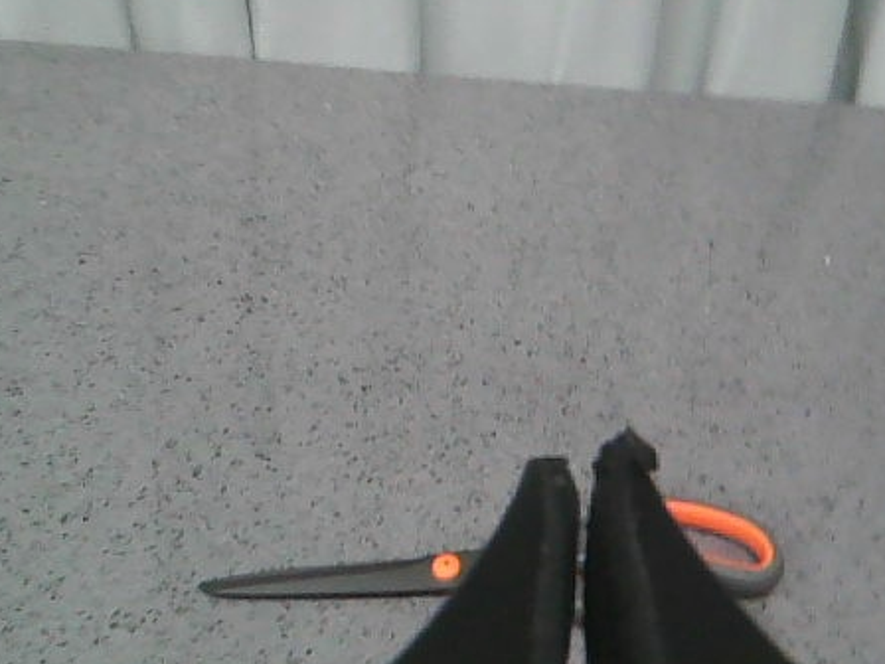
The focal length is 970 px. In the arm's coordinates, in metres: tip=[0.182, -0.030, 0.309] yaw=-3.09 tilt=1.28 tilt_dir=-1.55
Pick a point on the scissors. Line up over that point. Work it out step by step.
Scissors: at (720, 532)
Spot straight below the gripper: below the picture
Error right in the picture ≈ 0.080 m
Error up in the picture ≈ 0.158 m
Picture right, in the arm's axes = (cos(yaw), sin(yaw)) = (cos(-3.09), sin(-3.09)) = (-0.999, -0.052)
Picture up, in the arm's axes = (-sin(yaw), cos(yaw)) = (0.052, -0.999)
Move = error right · picture right + error up · picture up = 0.080 · (-0.999, -0.052) + 0.158 · (0.052, -0.999) = (-0.072, -0.162) m
Goal = tip + move = (0.182, -0.030) + (-0.072, -0.162) = (0.110, -0.192) m
Distance to move = √((-0.072)² + (-0.162)²) = 0.177 m
Already lined up (within 0.02 m)? 0.177 ≥ 0.02, so no
